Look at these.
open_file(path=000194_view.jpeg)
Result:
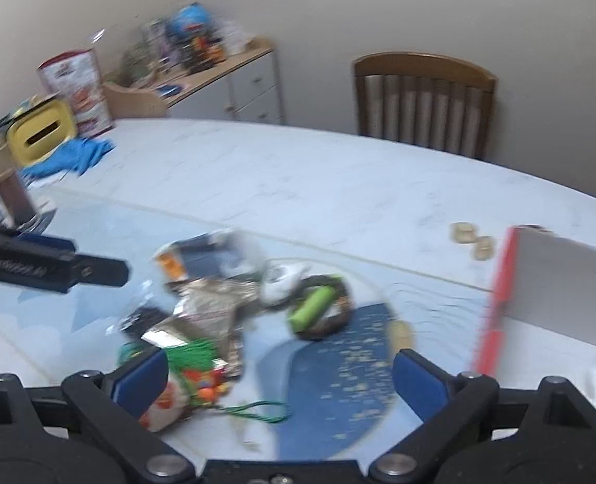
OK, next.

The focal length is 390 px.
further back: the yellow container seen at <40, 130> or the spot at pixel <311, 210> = the yellow container seen at <40, 130>
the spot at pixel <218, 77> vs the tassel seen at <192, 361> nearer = the tassel seen at <192, 361>
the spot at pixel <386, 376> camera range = 32.8 cm
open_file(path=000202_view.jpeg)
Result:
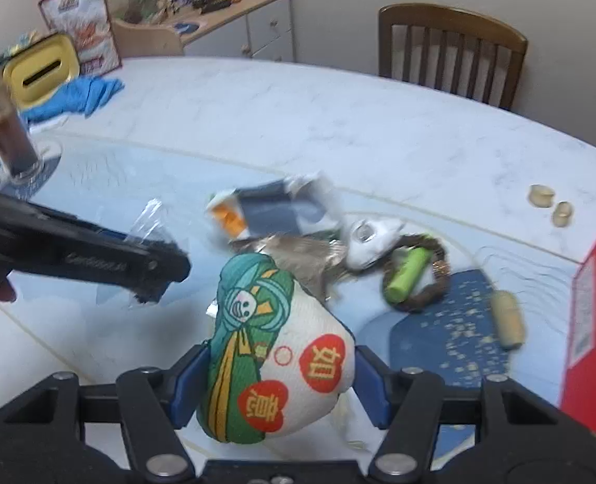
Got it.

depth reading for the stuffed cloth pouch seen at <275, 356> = 12.5 cm
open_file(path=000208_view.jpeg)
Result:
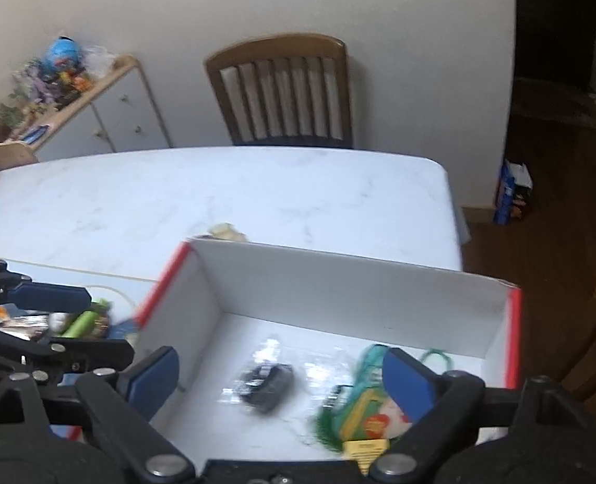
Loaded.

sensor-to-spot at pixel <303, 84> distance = 120.0 cm
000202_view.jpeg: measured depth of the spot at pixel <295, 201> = 33.0 cm
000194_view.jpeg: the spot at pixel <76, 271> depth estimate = 20.7 cm
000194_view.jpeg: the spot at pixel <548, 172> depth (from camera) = 115.5 cm
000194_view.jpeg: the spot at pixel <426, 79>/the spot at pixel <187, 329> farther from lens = the spot at pixel <426, 79>
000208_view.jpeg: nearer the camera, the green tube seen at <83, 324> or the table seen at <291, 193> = the green tube
